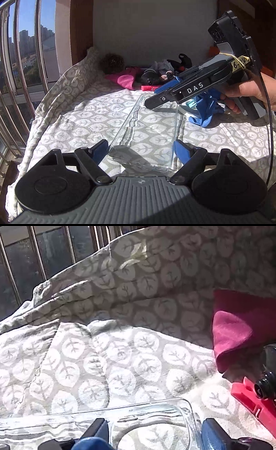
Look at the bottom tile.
For this image, determine the depth of the pink cloth at 250,321.
=> It's about 18.2 centimetres away.
As seen in the photo, which lies farther from the camera: the surface at 187,428 or the surface at 91,333?
=> the surface at 91,333
How far back from the lens is the surface at 213,351?
=> Looks like 20.8 centimetres.
Find the depth of the surface at 43,428.
=> The depth is 17.6 centimetres.
how much further back is the surface at 193,237 compared to the surface at 263,447
=> The gap is 17.1 centimetres.
From the pink cloth at 250,321, how far is the surface at 43,428?
=> Roughly 14.9 centimetres.
